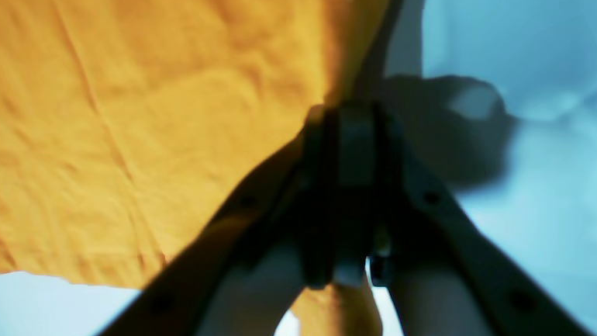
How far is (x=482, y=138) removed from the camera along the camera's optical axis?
0.13 m

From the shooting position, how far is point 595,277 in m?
0.13

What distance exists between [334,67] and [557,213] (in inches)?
3.35

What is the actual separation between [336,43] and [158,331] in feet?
0.29

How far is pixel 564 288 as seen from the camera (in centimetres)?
13.8

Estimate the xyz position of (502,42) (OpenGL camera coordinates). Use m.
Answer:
(0.059, 0.036, -0.115)

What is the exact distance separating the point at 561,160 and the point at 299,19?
9.1cm

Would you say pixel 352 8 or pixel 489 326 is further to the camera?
pixel 352 8

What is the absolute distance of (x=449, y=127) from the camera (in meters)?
0.13

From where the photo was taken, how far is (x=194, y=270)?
0.07m

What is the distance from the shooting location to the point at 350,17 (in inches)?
4.58

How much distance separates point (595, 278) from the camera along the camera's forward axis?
0.13m

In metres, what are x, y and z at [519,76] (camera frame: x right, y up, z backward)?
(0.065, 0.027, -0.116)

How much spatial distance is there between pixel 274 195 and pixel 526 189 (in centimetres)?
8.9

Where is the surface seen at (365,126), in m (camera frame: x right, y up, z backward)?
(0.016, 0.010, -0.097)

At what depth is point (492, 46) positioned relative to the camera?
0.12 metres

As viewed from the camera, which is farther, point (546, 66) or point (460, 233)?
point (546, 66)

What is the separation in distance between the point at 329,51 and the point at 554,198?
0.278 feet

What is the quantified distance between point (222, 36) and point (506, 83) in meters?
0.09

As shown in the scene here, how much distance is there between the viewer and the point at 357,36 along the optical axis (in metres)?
0.12
